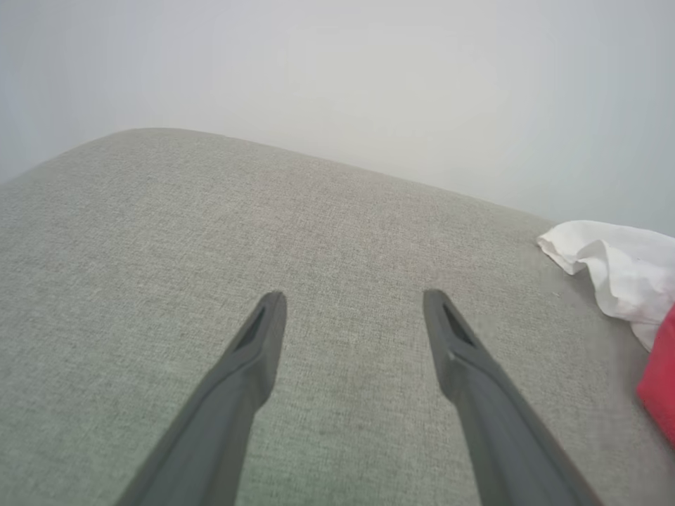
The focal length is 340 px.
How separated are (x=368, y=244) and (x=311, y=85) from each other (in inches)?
14.59

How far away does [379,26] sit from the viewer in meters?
0.471

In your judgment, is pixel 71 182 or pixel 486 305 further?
pixel 71 182

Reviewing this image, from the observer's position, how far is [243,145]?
1.338 feet

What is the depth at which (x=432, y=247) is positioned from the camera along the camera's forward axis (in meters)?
0.269

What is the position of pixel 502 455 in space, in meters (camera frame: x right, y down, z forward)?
(0.030, 0.036, 0.058)

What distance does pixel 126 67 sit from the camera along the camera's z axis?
0.567 metres

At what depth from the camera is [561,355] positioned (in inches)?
7.81

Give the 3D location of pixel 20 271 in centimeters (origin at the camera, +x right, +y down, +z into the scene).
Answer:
(-18.5, 1.1, 20.6)

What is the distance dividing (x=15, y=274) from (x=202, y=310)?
0.114 m

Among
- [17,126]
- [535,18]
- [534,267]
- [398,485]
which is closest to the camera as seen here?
[398,485]

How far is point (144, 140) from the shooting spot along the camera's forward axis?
38.2 centimetres

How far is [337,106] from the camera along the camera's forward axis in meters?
0.540

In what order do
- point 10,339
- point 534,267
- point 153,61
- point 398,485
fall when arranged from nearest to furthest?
point 398,485 → point 10,339 → point 534,267 → point 153,61

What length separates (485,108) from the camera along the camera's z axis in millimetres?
502

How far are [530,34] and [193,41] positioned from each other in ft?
1.553

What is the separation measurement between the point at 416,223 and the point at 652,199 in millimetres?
504

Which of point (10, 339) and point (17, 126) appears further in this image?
point (17, 126)

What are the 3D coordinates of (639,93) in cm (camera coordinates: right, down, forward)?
(42.3, -22.6, 44.9)

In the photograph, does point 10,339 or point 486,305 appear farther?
point 486,305

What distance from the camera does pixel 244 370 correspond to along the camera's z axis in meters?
0.076

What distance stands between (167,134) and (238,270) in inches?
10.58

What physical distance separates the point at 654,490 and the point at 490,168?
48.5cm
